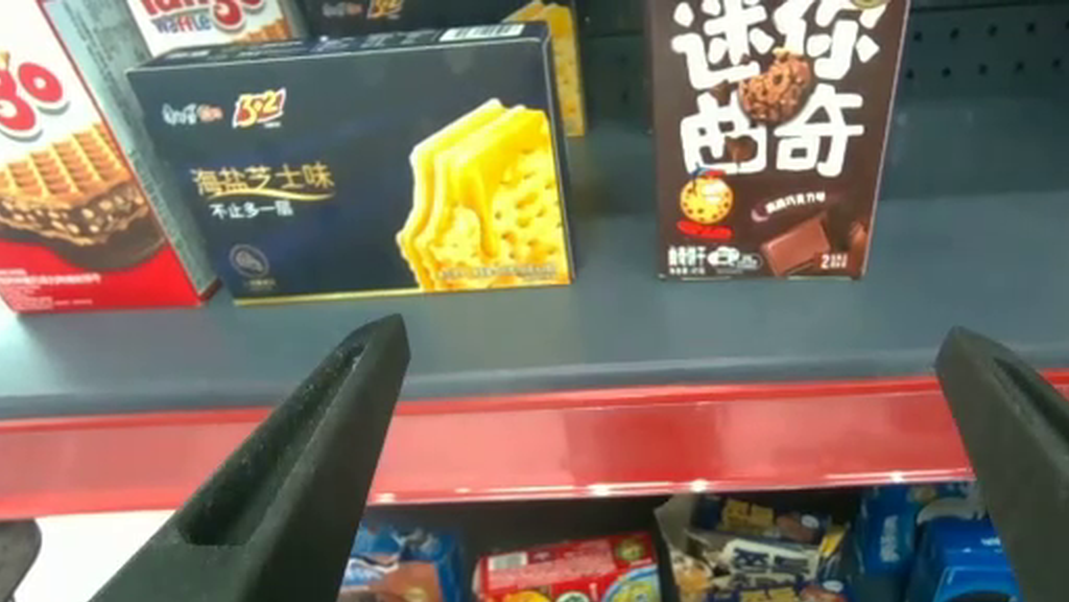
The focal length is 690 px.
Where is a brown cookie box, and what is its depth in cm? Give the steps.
Location: (773, 136)
Edges: (656, 140), (886, 140)
Size in the image = 886 - 656 = 230 px
Real size ≈ 9.0 cm
Distance = focal length * real size / size in the image = 690 * 9.0 / 230 = 27.0 cm
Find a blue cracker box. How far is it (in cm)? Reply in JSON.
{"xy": [358, 170], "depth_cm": 27.9}
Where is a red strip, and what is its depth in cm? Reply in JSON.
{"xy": [639, 437], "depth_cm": 26.3}
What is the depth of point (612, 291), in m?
0.312
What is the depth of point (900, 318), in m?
0.283
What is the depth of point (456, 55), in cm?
25.2
